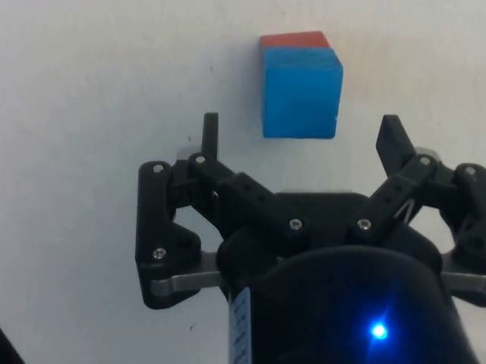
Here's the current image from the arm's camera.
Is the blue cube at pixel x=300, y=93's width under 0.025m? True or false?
False

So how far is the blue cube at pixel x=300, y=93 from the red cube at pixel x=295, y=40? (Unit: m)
0.083m

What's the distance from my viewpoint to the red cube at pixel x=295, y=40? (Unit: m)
0.356m

